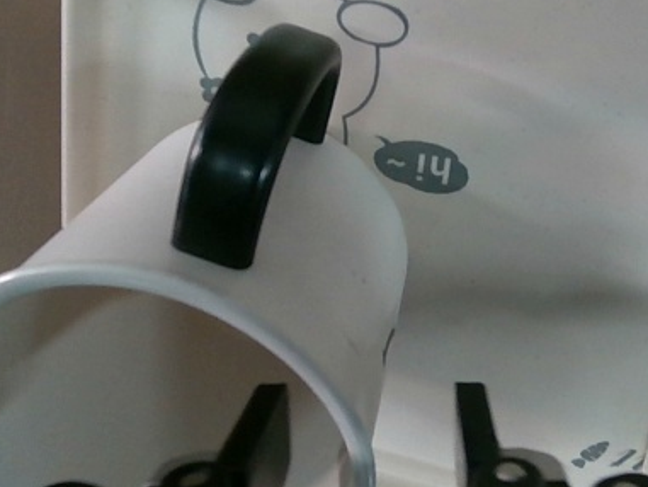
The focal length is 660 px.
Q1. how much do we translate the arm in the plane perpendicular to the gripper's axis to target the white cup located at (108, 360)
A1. 0.073 metres to the left and 0.009 metres up

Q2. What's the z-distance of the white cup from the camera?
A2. 0.179 metres

